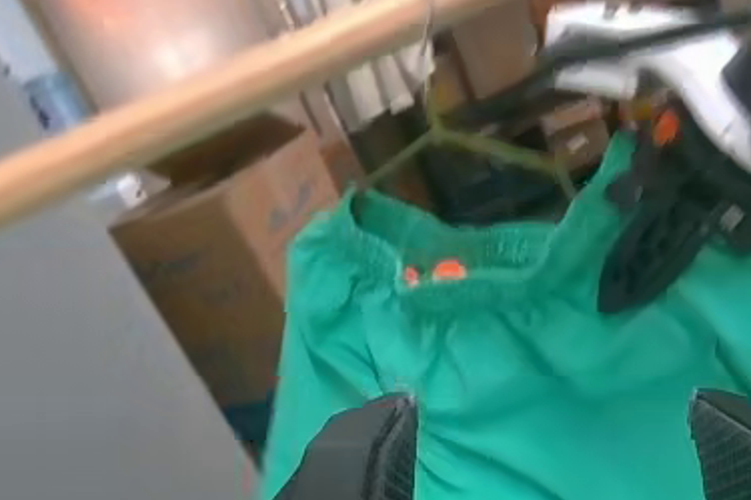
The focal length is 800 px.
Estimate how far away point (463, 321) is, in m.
0.406
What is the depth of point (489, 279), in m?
0.391
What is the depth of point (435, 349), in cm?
41.0
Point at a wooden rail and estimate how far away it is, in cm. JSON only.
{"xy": [271, 65], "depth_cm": 32.3}
